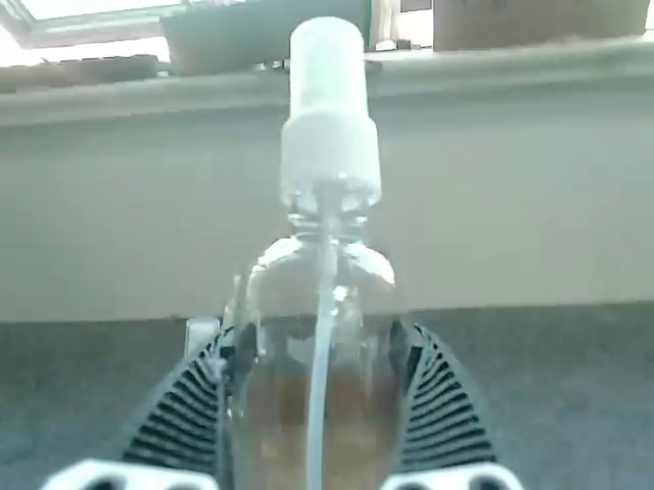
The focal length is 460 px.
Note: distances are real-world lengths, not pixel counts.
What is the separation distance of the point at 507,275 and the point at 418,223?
0.357ft

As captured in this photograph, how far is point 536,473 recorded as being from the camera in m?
0.304

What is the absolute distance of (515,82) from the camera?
40.4 cm

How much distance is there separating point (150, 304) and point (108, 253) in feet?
0.244

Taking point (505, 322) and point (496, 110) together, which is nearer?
point (496, 110)

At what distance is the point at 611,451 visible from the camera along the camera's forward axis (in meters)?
0.312

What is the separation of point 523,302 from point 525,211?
0.101 metres

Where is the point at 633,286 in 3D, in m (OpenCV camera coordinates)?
(0.298, 0.042, 0.470)

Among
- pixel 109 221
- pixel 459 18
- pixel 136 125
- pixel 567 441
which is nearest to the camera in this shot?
pixel 567 441

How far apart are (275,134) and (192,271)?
185 mm

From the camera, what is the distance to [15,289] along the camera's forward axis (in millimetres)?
555

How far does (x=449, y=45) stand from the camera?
0.396m

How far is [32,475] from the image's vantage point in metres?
0.349

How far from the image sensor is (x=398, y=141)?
440 millimetres

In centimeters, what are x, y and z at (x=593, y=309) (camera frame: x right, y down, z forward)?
(25.6, 6.5, 46.7)

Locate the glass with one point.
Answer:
(312, 307)

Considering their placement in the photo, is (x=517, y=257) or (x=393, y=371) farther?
(x=517, y=257)

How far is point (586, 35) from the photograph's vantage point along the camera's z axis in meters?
0.371
